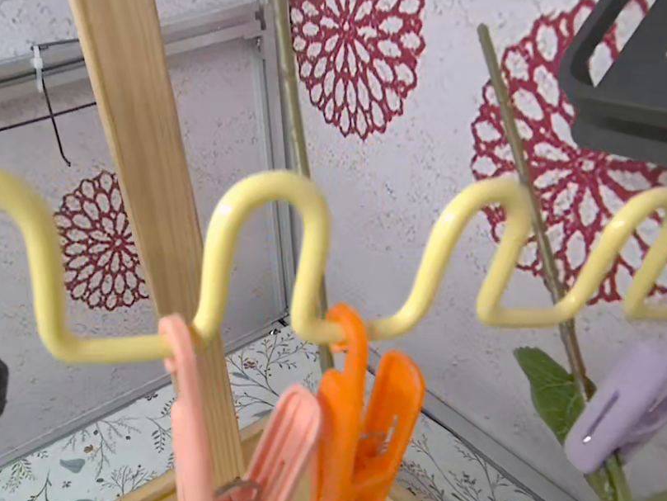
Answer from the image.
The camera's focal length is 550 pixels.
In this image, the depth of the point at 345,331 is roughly 117 millimetres.
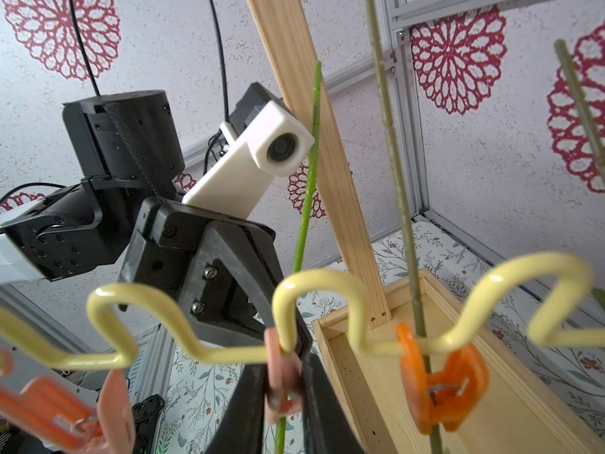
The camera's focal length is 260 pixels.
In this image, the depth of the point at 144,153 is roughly 171 millimetres.
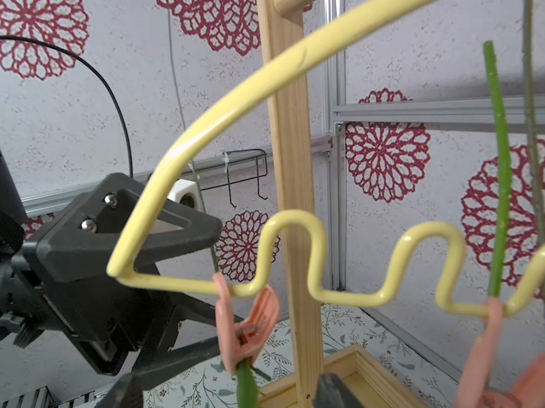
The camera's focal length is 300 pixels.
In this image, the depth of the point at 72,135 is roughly 485 millimetres.
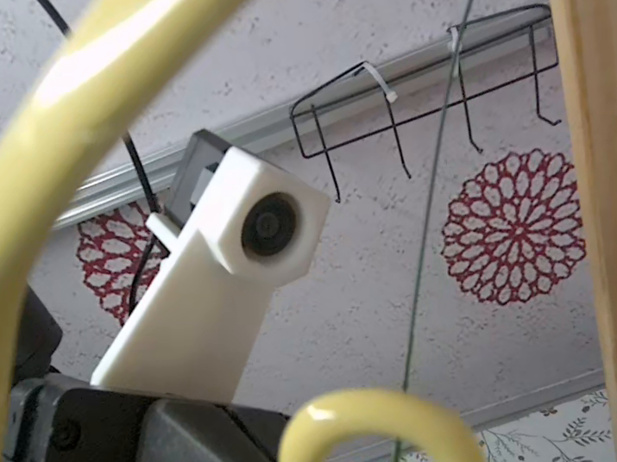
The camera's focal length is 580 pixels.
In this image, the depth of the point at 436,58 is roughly 546 millimetres.
